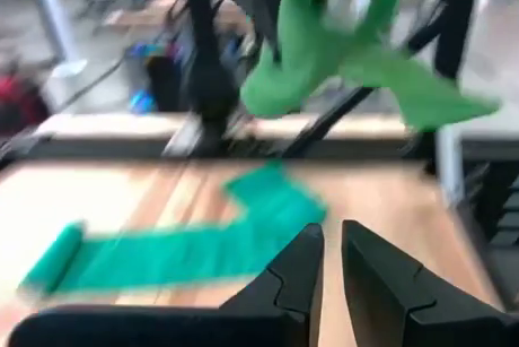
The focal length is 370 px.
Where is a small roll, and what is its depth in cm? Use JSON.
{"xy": [46, 275], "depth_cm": 40.4}
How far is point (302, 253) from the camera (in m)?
0.08
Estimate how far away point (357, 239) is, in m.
0.09
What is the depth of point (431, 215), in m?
0.51
